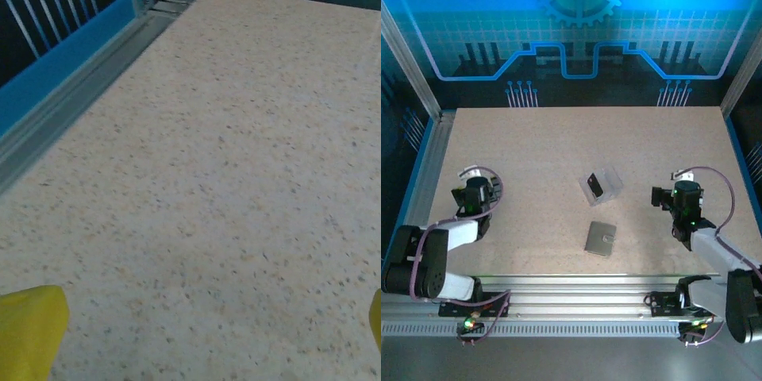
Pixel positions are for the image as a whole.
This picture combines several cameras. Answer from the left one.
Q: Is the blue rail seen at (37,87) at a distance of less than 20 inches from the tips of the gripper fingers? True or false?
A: true
